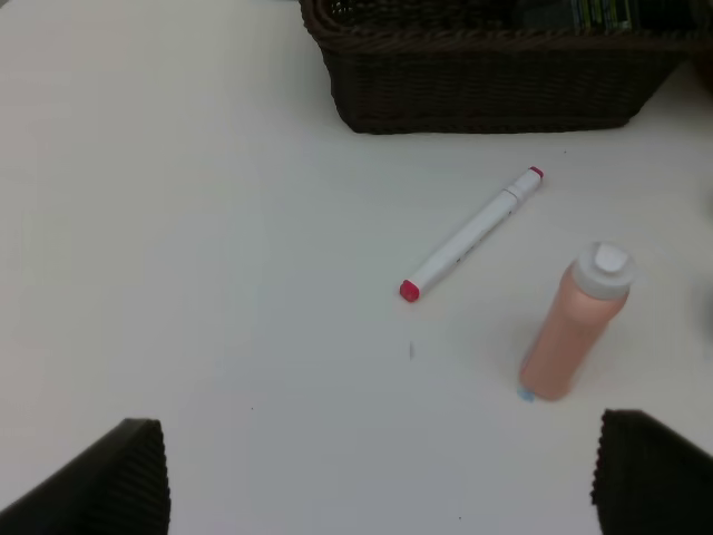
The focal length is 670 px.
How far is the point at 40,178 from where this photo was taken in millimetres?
461

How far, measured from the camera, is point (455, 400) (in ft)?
1.365

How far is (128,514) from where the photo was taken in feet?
0.342

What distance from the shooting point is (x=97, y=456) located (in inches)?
4.02

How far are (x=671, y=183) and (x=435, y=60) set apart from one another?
0.706 ft

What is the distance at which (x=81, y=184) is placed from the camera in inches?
18.19

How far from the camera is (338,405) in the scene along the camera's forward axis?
40.6cm

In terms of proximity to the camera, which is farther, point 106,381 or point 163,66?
point 163,66

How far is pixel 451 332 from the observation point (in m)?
0.437

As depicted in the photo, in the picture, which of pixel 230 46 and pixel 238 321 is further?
pixel 230 46

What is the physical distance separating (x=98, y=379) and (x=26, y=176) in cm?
15.9

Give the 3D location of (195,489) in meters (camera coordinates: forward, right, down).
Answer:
(0.378, -0.093, 0.121)

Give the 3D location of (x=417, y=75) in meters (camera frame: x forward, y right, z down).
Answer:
(0.453, 0.036, -0.131)

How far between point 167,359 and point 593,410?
264mm

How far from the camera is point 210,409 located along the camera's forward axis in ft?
1.305

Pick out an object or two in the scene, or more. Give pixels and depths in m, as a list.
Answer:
- marker [475, 233]: 0.463 m
- bottle [573, 330]: 0.350 m

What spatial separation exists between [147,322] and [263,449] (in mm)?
107
